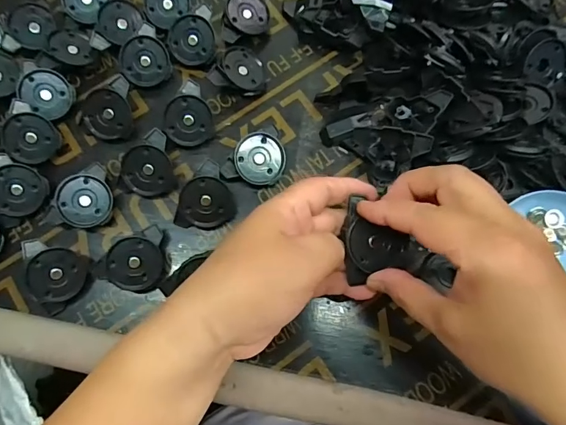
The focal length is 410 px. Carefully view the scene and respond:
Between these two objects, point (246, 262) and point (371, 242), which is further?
point (371, 242)

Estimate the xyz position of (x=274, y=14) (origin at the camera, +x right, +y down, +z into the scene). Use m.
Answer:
(-0.009, -0.190, 0.395)

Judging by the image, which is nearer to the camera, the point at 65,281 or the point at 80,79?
the point at 65,281

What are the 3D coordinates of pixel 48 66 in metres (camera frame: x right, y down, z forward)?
(-0.207, -0.129, 0.350)

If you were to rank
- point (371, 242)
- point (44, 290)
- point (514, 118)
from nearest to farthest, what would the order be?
point (371, 242)
point (44, 290)
point (514, 118)

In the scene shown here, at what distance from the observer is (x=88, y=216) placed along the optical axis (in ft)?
1.073

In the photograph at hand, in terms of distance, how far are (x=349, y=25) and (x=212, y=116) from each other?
148mm

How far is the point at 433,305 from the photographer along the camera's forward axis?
0.232m

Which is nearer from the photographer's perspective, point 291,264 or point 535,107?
point 291,264

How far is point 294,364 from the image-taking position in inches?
12.64

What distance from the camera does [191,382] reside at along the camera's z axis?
0.214 meters

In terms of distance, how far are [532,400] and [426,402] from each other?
12.7 centimetres

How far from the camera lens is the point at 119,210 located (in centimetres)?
34.4

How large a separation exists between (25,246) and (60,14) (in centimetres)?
22.6

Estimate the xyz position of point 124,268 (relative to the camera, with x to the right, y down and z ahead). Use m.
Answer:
(-0.125, 0.044, 0.316)

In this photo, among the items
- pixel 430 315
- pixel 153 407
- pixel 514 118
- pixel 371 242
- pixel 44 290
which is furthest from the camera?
pixel 514 118

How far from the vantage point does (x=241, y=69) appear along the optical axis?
362 mm

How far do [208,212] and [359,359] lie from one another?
16.7 centimetres

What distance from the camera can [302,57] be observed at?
38.7 cm

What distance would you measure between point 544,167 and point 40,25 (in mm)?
460

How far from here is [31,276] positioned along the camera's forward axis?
0.305 meters

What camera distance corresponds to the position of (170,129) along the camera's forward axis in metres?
0.347

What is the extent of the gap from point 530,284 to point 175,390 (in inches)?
7.10
